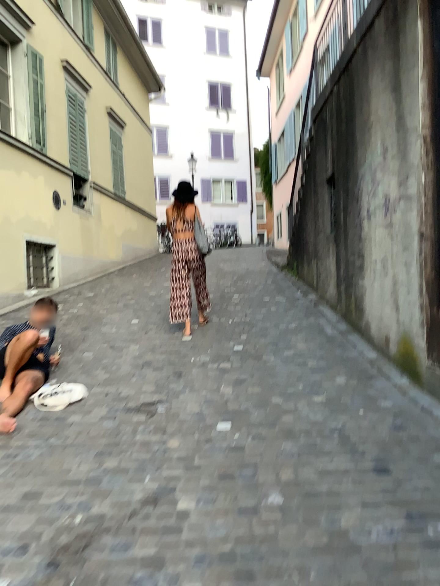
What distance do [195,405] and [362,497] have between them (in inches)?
54.9

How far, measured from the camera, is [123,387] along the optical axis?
3.75 m

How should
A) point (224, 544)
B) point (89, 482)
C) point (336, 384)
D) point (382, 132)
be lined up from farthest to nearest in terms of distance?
point (382, 132) > point (336, 384) > point (89, 482) > point (224, 544)

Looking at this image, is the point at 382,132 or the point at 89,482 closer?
the point at 89,482

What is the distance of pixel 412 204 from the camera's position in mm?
3564

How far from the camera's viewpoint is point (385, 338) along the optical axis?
4102 millimetres

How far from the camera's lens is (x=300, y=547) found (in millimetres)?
1954

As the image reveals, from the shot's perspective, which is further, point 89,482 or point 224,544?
point 89,482

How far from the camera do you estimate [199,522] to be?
2119 millimetres

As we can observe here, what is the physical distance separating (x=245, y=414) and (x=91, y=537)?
1.46 meters

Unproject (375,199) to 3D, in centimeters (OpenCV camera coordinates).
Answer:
(139, -77, 431)

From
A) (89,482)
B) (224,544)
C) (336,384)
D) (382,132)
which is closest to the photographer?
(224,544)

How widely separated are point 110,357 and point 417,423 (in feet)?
8.65

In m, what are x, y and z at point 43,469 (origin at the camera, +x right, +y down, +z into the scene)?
(-0.92, 0.96, 2.56)

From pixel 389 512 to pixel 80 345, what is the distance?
3.38 metres

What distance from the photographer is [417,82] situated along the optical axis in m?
3.36

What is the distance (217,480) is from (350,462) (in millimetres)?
748

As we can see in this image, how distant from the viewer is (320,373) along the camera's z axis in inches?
161

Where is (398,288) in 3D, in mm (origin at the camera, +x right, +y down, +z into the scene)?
(1408, 14, 3822)

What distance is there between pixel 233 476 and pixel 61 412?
139cm

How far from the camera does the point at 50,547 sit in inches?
76.4

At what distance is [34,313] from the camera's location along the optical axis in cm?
415
